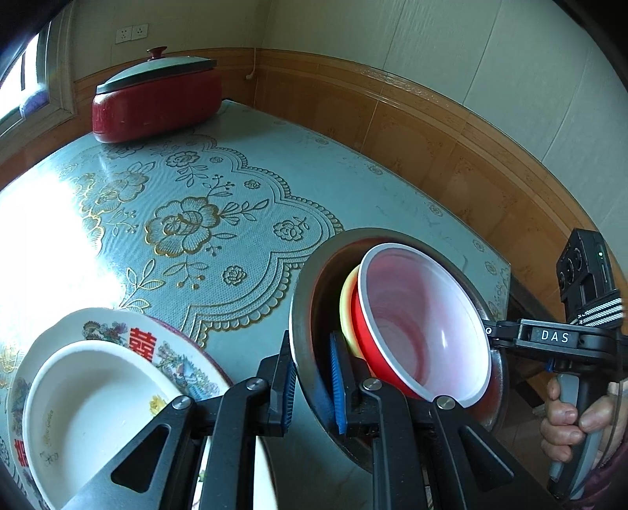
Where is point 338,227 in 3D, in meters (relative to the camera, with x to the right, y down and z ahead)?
(0.029, -0.052, 0.271)

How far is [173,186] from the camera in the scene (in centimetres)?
26.4

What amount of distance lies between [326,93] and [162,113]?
3.221 feet

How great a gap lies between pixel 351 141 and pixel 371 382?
4.070 ft

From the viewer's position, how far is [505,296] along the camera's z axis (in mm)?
267

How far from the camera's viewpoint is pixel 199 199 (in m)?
0.26

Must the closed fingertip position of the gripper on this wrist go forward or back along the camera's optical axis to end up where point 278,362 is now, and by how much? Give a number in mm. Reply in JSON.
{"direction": "back", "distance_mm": 37}

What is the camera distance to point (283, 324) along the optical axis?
7.32 inches

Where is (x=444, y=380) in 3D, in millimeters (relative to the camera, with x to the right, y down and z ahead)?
(92, 75, 137)

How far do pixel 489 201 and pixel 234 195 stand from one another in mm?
1006

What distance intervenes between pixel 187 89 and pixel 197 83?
27 mm

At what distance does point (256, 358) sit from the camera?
165 millimetres

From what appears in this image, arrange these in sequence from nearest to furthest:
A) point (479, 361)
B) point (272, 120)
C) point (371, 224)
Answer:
point (479, 361) < point (371, 224) < point (272, 120)

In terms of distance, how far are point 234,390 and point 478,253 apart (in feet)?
1.24

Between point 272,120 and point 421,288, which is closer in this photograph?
point 421,288

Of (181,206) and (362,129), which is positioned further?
(362,129)

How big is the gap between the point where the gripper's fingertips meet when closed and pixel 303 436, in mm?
76

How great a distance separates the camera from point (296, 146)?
391 millimetres

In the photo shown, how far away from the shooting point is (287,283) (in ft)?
0.69

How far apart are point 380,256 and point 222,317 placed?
4.96 inches

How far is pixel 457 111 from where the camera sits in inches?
26.48

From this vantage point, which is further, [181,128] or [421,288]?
[181,128]

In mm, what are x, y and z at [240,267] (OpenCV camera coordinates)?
(-65, -5, 210)

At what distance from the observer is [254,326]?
0.18m

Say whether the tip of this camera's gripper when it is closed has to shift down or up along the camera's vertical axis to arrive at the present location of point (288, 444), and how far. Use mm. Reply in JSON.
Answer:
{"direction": "down", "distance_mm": 80}

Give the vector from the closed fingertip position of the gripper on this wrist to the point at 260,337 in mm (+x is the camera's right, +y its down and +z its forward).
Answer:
(-39, 14, 45)

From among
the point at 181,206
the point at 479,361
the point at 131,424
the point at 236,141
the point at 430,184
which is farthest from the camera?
the point at 430,184
